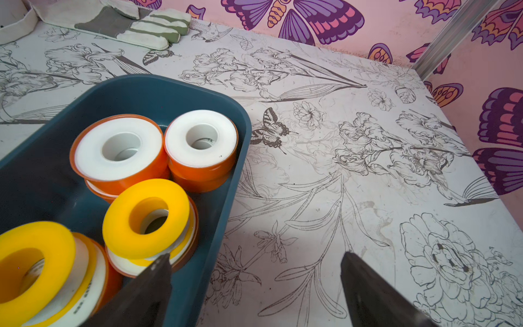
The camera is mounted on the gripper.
Q: how far left or right do the fingers have to go to be in line with the box near <158, 93>
A: Around 11.9 cm left.
Q: how far left or right do the fingers have to go to be in line with the yellow-capped roll near <54, 240>
A: Around 13.7 cm left.
Q: 8 cm forward along the gripper axis — would that still leave it short of the box near <158, 93>? Return a boolean.
A: true
Q: To point directly at the box near <158, 93>, which way does the arm need to shift in the wrist camera view, upward or downward?
A: Up, toward the box near <158, 93>.
Q: Quick check: fingertips to the yellow-capped roll near <54, 240>, along the approach axis, how far?
A: 2.4 cm forward.
